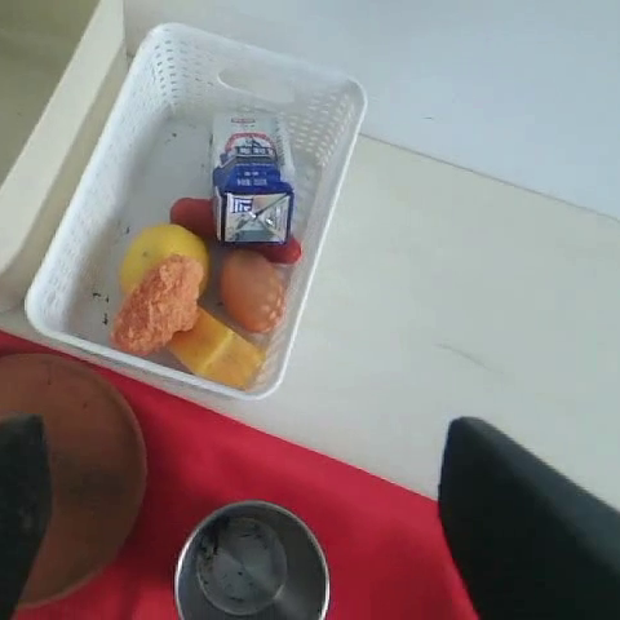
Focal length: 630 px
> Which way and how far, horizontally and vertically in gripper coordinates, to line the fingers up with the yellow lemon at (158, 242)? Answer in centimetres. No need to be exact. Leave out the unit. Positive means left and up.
(5, -4)
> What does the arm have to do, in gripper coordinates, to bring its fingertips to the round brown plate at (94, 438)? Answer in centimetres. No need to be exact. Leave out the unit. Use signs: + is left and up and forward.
(9, -16, 24)
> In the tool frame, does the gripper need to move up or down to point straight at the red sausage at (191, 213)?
down
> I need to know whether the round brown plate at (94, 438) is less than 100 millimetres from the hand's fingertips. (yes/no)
No.
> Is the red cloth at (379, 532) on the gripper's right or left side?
right
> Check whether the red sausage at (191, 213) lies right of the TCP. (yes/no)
No.
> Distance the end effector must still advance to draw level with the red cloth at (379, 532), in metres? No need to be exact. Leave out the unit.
0.21
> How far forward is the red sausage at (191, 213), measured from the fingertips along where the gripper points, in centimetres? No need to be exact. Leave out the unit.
32
